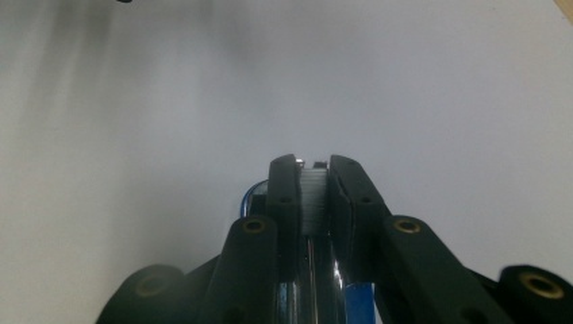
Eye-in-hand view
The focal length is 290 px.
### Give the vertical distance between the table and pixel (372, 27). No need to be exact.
0 millimetres

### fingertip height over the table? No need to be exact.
41 millimetres

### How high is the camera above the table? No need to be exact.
142 millimetres

